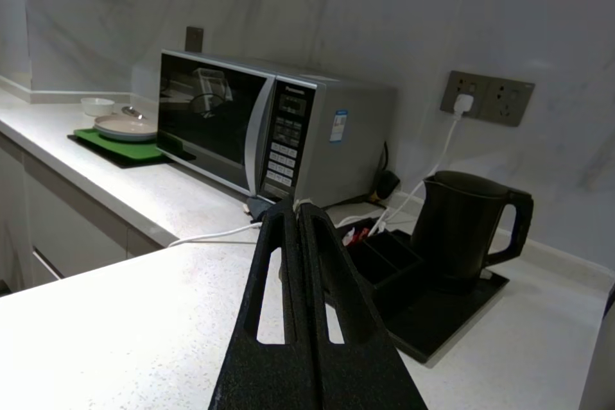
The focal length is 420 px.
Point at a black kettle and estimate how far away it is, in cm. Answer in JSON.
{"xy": [466, 199], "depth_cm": 67.6}
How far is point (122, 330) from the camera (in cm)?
52.2
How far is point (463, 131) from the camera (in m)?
0.94
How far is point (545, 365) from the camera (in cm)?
59.9
